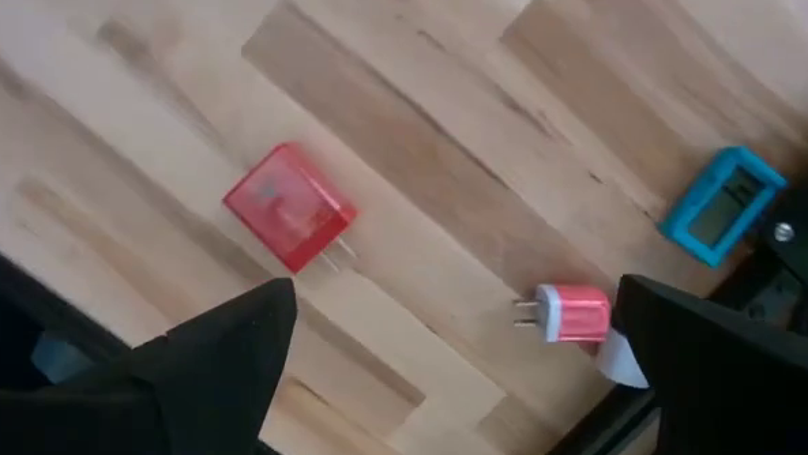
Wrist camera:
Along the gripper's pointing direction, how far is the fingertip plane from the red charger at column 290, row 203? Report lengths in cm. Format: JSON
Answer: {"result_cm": 12.0}
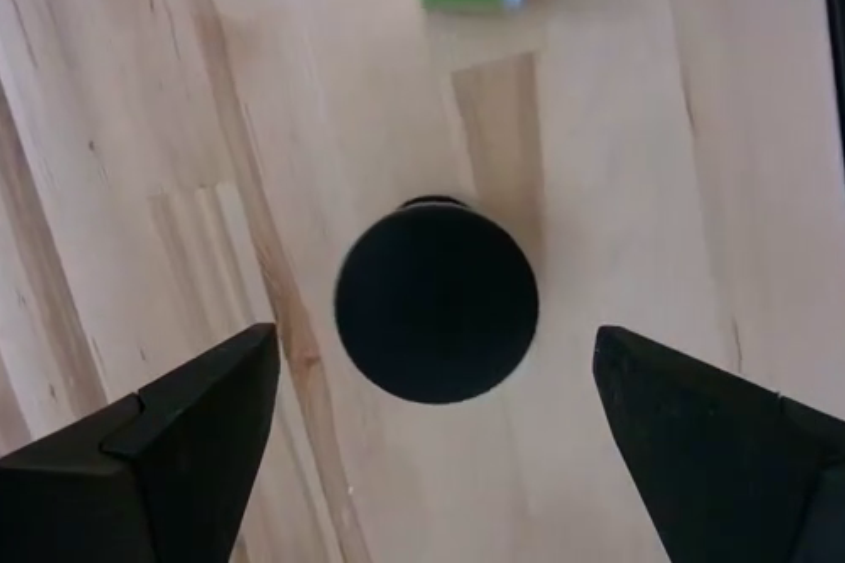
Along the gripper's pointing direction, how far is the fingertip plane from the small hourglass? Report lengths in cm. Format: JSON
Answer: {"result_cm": 1.6}
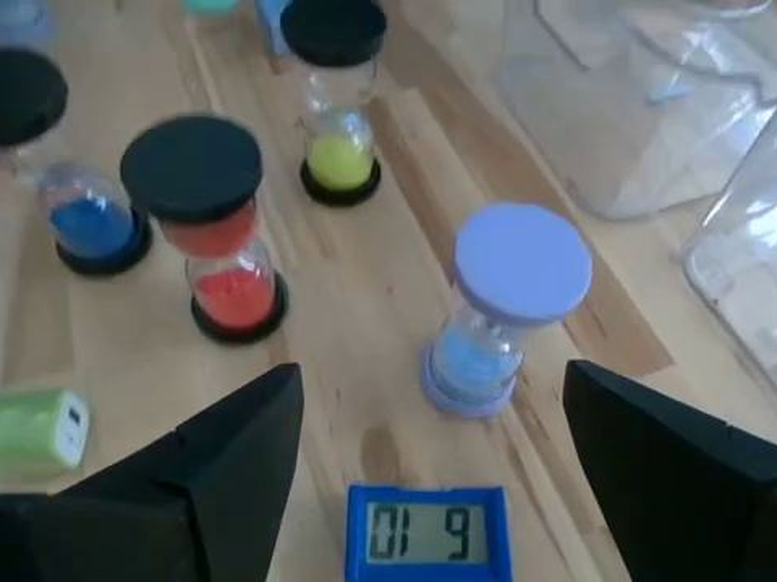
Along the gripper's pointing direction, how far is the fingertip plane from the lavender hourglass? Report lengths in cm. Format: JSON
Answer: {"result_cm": 5.0}
